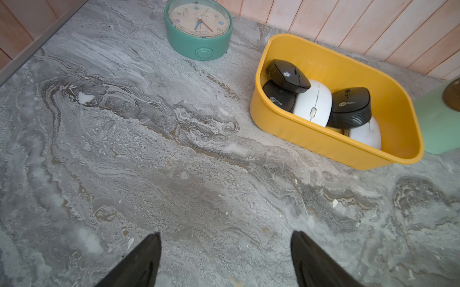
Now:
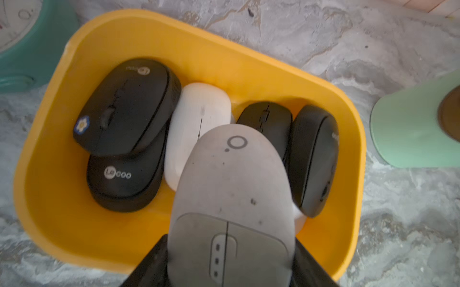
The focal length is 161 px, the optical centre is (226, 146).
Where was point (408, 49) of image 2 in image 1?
[416, 86]
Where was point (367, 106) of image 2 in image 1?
hidden
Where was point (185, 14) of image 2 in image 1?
hidden
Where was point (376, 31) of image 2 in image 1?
[390, 73]
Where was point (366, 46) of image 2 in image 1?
hidden
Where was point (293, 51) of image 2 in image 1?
hidden
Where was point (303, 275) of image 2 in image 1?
on the gripper
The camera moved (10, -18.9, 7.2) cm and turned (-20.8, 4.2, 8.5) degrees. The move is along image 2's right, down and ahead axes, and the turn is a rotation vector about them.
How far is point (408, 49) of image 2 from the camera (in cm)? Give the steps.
In image 1: (416, 86)
Lens distortion: small, but non-square pixels can throw off triangulation
Estimated depth ≈ 26.8 cm
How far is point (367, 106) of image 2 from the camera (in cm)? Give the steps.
In image 1: hidden, so can't triangulate
Estimated depth ≈ 23.6 cm
